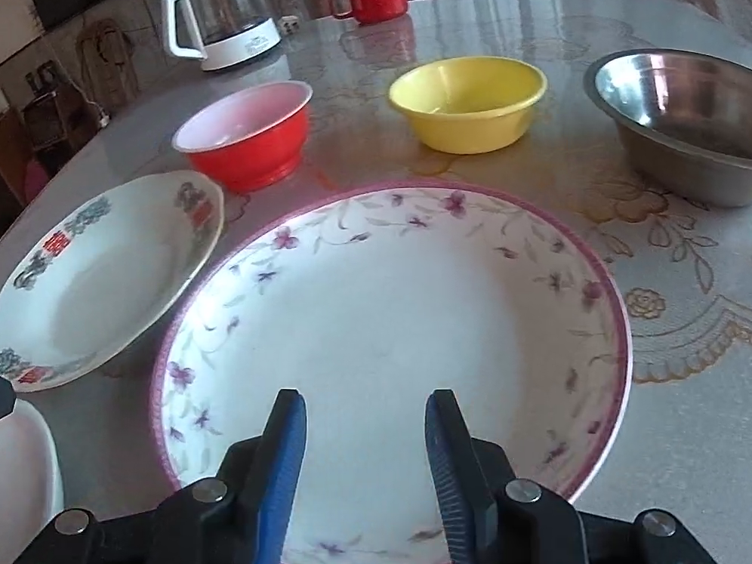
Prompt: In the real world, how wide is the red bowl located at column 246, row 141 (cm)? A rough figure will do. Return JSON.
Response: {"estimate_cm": 9}

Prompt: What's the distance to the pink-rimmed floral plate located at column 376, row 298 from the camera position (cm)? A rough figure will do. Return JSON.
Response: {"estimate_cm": 22}

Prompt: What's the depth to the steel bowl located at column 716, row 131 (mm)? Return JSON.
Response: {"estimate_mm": 244}

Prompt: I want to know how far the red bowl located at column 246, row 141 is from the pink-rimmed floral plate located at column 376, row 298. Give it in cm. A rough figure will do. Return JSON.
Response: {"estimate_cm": 15}

